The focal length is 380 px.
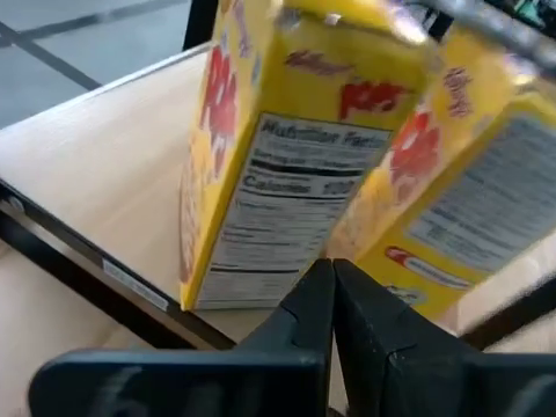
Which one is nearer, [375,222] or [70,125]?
[375,222]

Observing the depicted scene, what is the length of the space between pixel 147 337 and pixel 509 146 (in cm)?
17.2

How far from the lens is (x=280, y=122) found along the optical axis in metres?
0.09

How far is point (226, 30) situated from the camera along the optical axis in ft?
0.38

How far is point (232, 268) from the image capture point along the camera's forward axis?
131 millimetres

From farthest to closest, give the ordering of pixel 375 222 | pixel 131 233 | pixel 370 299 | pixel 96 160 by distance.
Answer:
pixel 96 160
pixel 131 233
pixel 375 222
pixel 370 299

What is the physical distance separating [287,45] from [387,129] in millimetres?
33

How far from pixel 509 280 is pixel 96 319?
309 mm

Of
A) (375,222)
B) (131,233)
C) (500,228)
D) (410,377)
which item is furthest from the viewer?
(131,233)

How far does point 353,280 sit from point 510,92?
0.06 metres

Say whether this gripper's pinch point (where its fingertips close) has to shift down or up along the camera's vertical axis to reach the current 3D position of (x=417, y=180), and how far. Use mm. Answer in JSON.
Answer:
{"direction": "up", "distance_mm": 29}

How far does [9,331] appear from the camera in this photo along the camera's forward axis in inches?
6.74

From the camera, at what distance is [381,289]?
0.08 m

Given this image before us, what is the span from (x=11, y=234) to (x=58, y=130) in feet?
0.18

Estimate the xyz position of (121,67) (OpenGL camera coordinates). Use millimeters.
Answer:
(-708, 638, -1742)

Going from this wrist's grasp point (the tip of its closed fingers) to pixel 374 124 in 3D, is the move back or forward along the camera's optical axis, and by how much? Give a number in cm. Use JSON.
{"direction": "back", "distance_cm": 1.9}

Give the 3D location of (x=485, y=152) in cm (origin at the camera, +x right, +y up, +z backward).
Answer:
(5.6, 1.5, -9.8)

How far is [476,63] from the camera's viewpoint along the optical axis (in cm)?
11.3

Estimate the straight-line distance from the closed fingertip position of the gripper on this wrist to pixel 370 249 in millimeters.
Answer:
29

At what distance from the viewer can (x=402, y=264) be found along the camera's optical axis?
130mm

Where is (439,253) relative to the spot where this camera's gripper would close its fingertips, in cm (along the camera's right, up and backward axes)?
(3.7, 0.5, -1.4)

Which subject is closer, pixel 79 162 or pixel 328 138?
pixel 328 138

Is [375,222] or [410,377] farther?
[375,222]

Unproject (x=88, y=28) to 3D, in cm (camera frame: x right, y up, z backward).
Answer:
(-91.7, 87.6, -187.3)

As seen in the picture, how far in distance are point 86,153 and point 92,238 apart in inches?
2.04

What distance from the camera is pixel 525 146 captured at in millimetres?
93

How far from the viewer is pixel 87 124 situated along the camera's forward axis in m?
0.20
